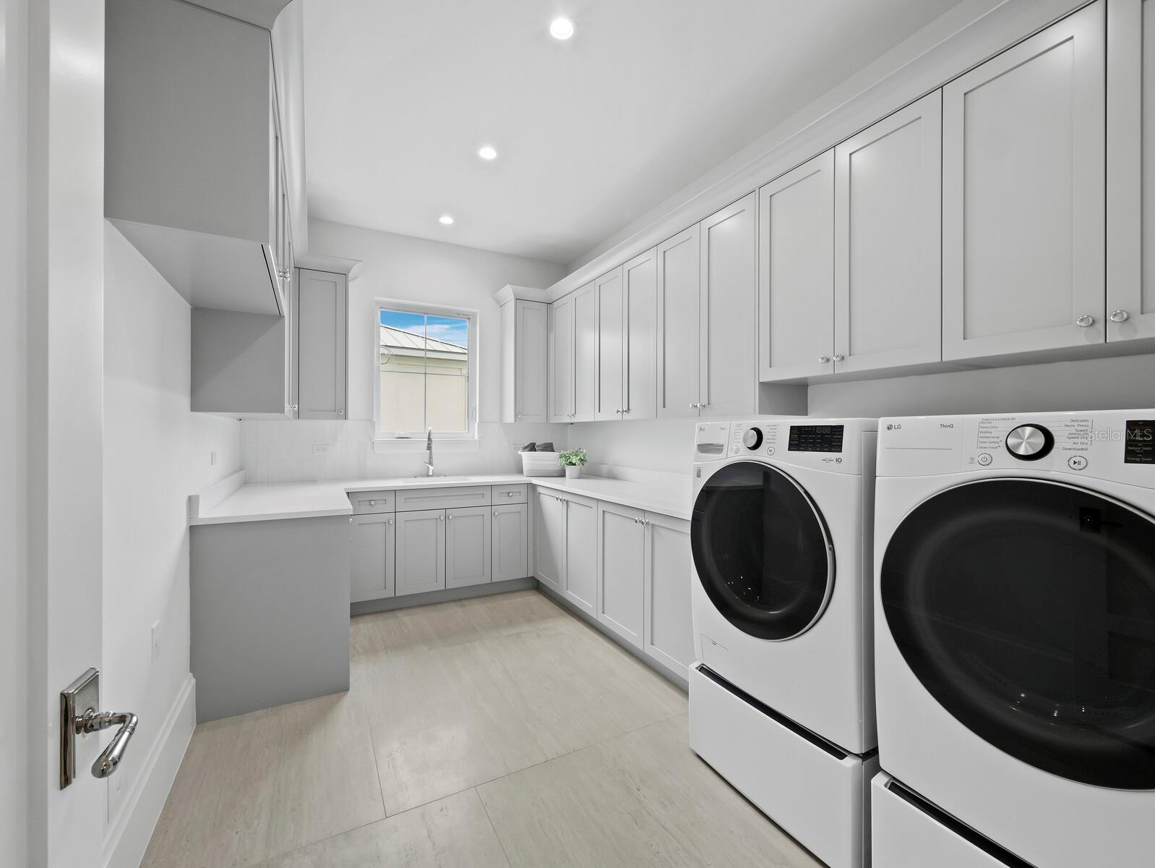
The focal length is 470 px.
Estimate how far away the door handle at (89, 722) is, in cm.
58.7
